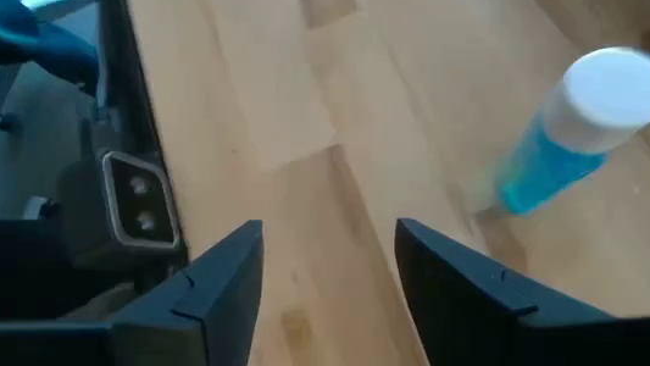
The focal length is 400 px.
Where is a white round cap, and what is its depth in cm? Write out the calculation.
Pixel: (611, 96)
Edge pixels: (571, 66), (636, 130)
Size in the image = √((636 − 571)² + (130 − 66)²) = 91 px
True size ≈ 2.1 cm
Distance = focal length × true size / size in the image = 400 × 2.1 / 91 = 9.2 cm
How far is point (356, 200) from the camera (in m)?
0.192
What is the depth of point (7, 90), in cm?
128.4
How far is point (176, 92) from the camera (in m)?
0.229
